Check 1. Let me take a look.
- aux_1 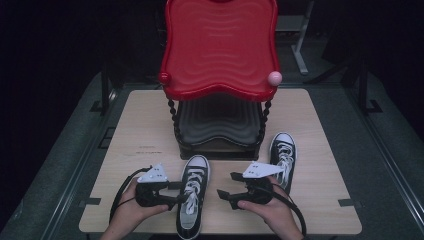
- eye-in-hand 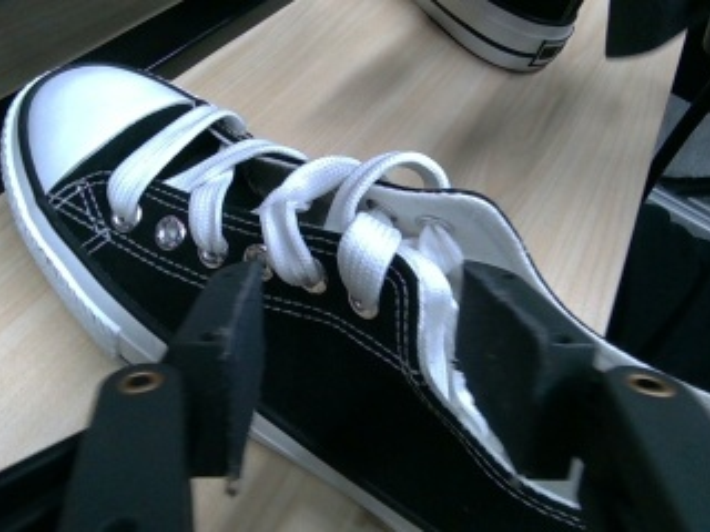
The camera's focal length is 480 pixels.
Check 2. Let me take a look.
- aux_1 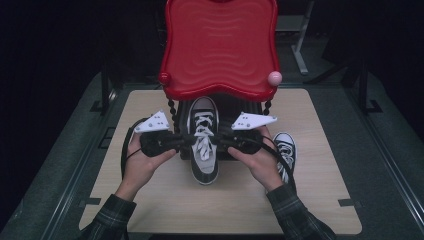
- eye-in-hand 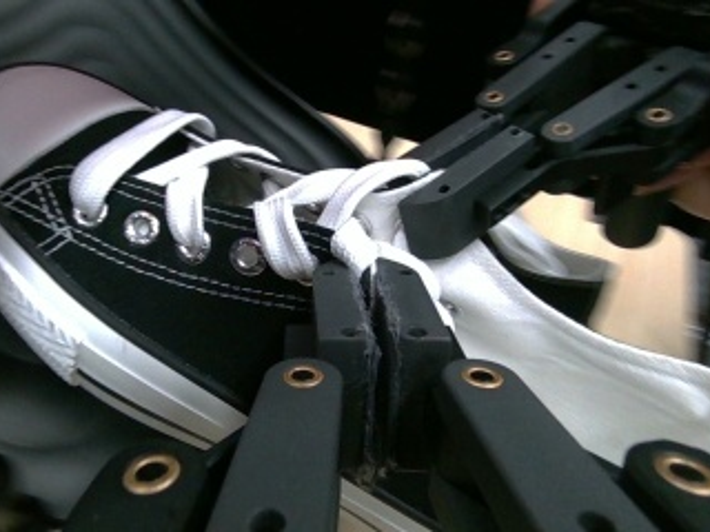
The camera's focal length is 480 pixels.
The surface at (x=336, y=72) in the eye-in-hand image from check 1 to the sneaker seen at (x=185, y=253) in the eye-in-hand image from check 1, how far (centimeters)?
17.2 cm

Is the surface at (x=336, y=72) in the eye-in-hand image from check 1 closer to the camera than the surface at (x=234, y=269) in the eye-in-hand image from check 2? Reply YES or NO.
NO

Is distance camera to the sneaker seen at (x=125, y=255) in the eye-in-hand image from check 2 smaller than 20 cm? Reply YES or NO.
YES

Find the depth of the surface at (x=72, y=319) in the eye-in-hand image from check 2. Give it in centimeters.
10.5 cm

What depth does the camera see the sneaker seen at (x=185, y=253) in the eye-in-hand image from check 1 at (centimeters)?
13.4 cm

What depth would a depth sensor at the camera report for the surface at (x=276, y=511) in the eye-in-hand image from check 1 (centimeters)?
14.9 cm

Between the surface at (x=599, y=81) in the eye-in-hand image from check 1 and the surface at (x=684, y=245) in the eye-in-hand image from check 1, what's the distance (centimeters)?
12.9 cm

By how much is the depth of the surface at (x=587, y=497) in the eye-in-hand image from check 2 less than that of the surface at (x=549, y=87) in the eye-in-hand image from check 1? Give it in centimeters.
25.6 cm

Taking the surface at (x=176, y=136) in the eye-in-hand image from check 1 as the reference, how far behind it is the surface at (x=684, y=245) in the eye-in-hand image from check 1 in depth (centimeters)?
20.5 cm

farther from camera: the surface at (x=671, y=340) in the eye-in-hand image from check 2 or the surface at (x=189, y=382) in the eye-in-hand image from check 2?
The surface at (x=671, y=340) in the eye-in-hand image from check 2

